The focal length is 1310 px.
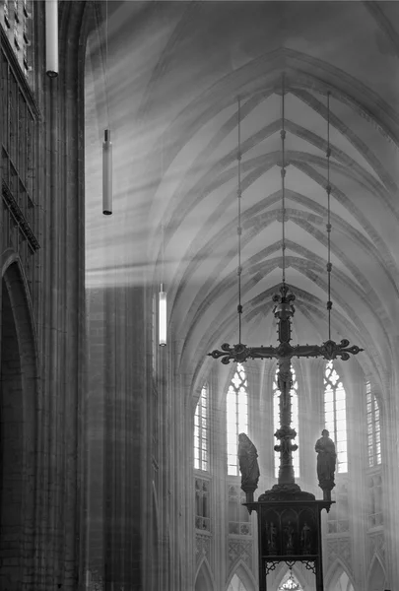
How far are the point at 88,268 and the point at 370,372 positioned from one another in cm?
2033

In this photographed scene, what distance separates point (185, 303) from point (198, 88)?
1071cm

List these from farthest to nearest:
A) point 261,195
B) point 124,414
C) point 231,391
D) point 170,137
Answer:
point 231,391 > point 261,195 > point 170,137 > point 124,414

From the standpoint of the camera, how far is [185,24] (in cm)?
2431

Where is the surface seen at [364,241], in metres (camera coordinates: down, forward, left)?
(-1.38, 33.59, -4.23)

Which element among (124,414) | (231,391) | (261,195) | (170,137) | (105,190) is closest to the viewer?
(105,190)

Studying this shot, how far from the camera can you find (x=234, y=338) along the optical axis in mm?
43156

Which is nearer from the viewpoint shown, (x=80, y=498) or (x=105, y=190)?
(x=105, y=190)

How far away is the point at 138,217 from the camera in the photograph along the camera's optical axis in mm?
25125

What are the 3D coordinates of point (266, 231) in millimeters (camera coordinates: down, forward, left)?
(-1783, 36625, -1880)

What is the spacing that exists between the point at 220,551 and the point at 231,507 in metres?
1.64

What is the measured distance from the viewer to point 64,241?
53.7 ft

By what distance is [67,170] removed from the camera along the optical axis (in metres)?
16.8

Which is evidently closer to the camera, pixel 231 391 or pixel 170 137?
pixel 170 137

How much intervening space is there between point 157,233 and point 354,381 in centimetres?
1626

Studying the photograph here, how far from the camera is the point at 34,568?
14547 millimetres

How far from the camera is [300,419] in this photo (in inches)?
1780

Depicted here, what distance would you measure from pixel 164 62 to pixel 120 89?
1512 millimetres

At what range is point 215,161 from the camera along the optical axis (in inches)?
1185

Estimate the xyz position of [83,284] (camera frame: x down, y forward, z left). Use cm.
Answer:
(-14, 1658, 148)

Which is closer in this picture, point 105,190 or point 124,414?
point 105,190

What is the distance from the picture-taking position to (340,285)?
127 ft

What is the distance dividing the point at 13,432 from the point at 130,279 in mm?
9419
